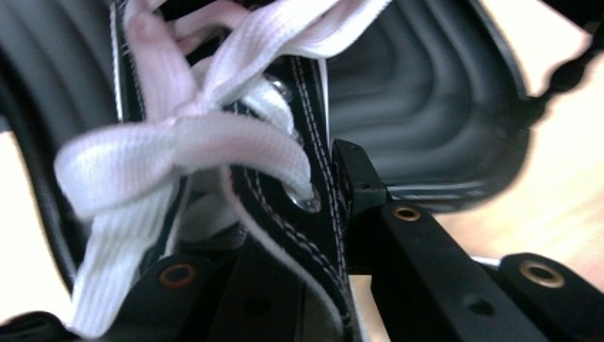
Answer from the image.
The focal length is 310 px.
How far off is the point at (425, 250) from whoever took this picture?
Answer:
The point at (425, 250) sits 6.3 cm from the camera.
